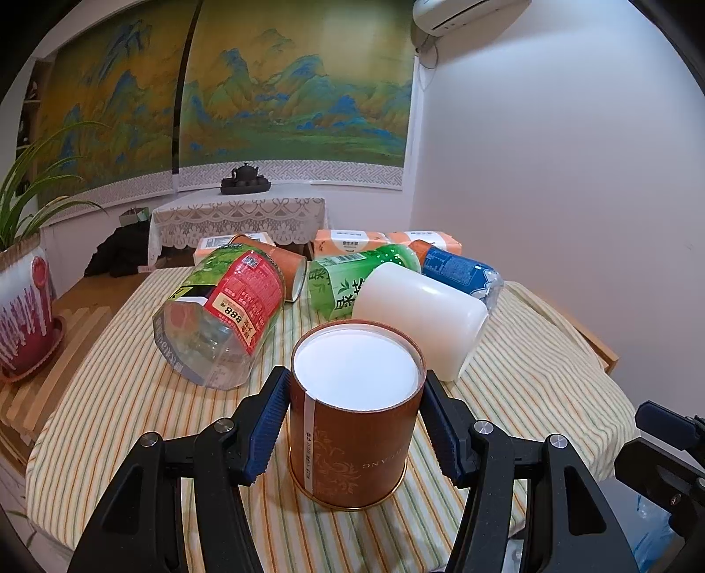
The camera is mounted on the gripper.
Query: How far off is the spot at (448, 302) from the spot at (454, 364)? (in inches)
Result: 1.8 in
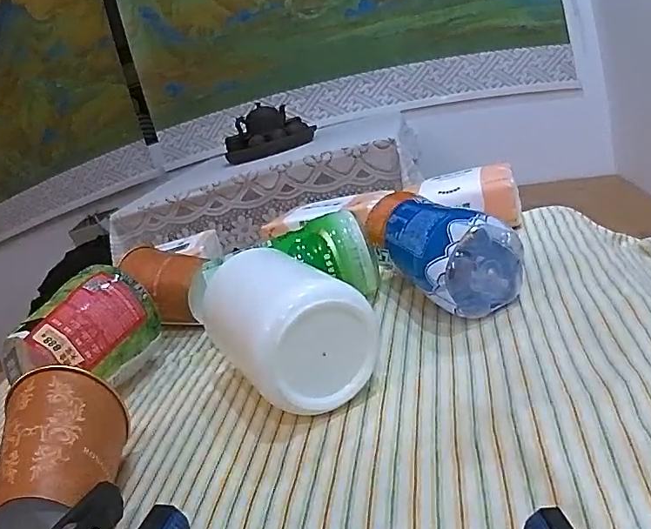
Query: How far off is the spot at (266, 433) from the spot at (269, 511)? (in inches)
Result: 2.3 in
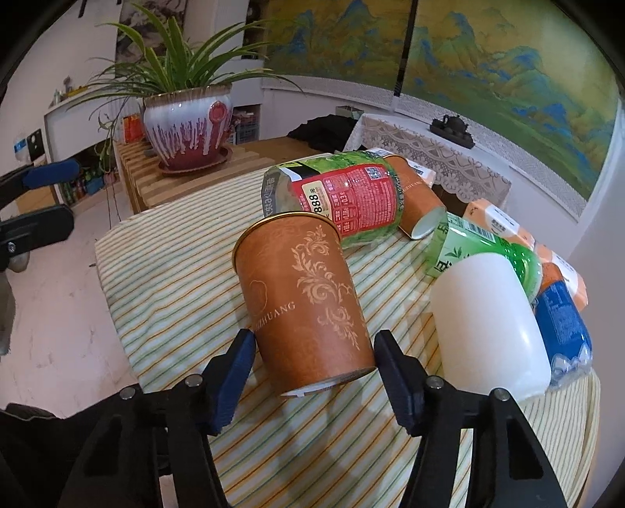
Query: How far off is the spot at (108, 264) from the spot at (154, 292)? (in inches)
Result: 3.0 in
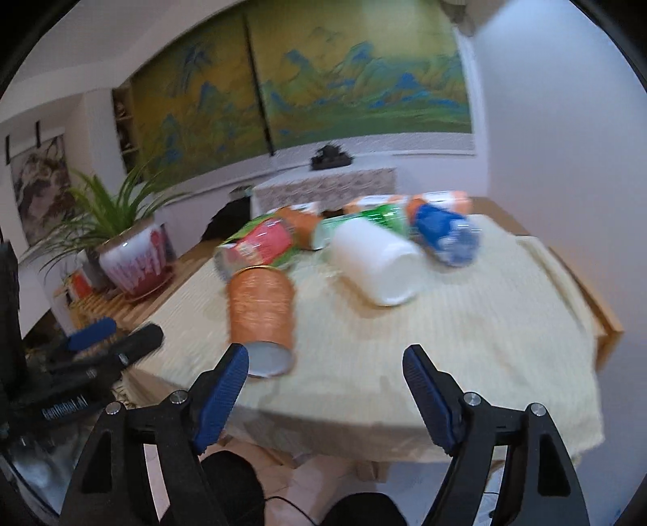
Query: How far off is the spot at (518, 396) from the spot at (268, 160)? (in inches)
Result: 78.4 in
